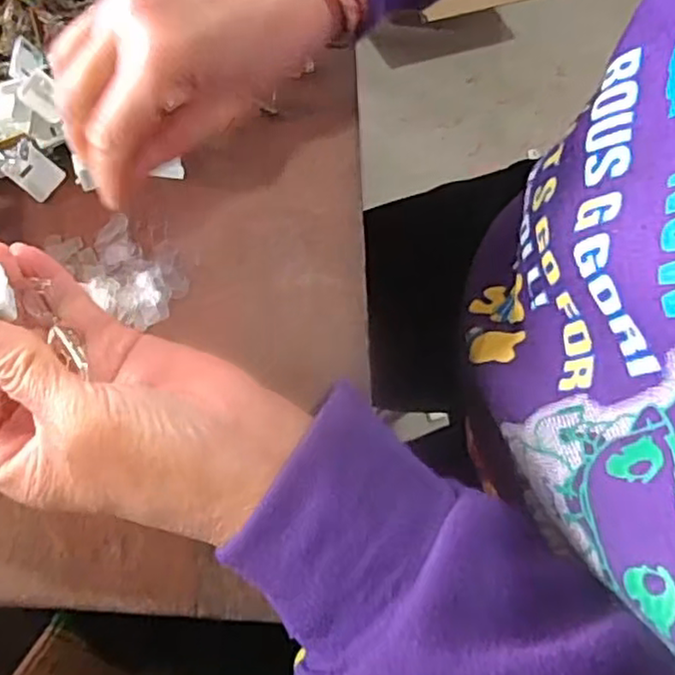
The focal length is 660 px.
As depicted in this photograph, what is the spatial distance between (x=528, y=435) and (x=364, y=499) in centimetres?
8.6

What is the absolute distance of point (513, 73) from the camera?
122.5 cm

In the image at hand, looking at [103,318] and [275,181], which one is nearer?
[103,318]

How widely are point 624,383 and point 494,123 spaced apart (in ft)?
3.605

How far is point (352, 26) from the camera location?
0.840 feet

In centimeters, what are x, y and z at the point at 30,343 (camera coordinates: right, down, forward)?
(-10.5, 0.1, 22.0)

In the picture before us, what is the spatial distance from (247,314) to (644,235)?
161 millimetres

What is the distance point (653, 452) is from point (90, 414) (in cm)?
18.0

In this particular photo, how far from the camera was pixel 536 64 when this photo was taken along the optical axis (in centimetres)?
122.4

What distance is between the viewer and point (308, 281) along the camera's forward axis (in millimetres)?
313

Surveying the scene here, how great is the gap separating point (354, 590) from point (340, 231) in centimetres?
15.5

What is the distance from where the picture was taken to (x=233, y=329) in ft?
0.992

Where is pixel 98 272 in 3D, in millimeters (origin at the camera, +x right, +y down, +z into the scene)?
(-115, -32, 306)

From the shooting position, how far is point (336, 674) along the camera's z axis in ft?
0.809

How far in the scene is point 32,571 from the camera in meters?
0.272

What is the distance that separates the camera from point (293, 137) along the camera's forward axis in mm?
337

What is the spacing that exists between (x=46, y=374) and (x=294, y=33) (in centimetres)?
15.4

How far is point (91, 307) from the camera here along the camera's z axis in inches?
10.45

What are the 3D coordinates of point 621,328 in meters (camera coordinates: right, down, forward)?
(0.097, -0.008, 0.255)
